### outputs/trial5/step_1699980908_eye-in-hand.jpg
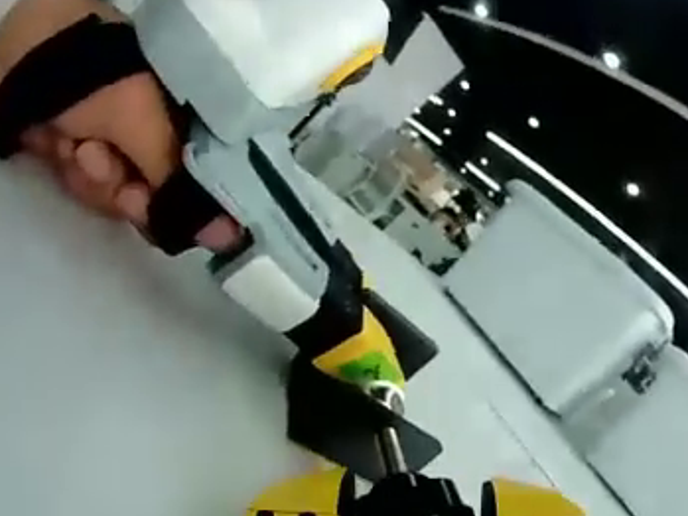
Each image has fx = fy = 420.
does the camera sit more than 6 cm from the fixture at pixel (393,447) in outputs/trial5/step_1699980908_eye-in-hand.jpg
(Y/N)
Y
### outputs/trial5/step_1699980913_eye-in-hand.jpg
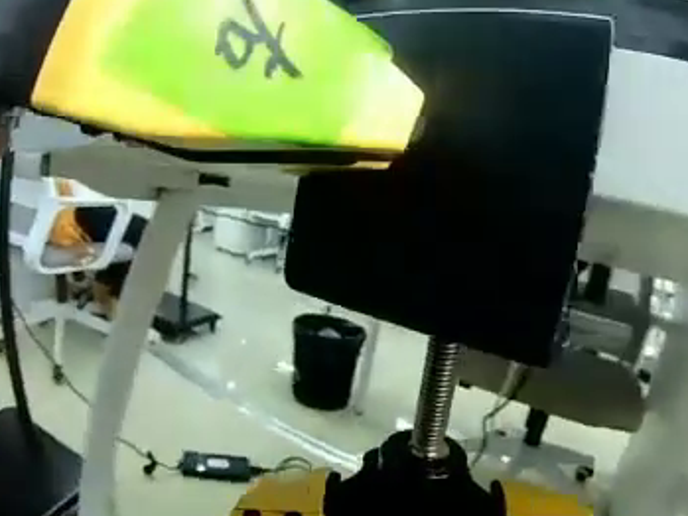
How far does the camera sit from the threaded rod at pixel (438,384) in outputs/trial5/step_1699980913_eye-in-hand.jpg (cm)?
8.7
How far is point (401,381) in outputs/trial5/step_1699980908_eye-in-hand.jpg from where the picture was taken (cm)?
16.7
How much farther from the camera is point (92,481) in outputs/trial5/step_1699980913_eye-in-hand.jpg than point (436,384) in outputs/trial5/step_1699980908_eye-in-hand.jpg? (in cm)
26.1
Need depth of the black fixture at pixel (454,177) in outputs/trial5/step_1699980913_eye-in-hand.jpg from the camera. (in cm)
5.8
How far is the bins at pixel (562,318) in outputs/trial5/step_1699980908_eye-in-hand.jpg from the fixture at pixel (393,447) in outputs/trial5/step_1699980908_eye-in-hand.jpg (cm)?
63.3
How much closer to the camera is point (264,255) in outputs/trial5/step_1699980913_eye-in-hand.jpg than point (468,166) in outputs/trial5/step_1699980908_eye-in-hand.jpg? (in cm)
110.7
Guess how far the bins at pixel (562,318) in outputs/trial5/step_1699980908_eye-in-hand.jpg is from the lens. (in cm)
64.1
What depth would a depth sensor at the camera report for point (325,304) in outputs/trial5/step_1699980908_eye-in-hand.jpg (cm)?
14.4
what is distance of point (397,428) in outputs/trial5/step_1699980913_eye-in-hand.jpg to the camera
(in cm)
131.3
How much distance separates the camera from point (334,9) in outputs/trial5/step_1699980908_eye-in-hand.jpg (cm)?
10.8
